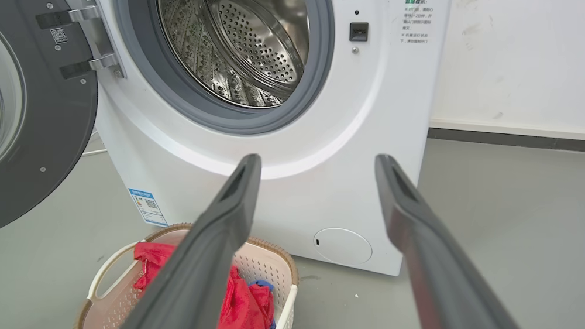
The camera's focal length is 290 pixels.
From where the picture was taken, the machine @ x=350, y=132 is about 41.3 cm away.
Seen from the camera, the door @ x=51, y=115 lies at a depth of 44.9 cm.
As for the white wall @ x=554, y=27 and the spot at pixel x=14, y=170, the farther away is the white wall @ x=554, y=27.
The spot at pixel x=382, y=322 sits 53.7 cm from the camera.
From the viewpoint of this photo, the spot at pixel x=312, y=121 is 44.0 cm away.
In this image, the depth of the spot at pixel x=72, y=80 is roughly 45.3 cm.
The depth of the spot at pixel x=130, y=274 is 52.1 cm.
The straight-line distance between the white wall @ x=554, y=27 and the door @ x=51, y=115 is 113.4 cm.
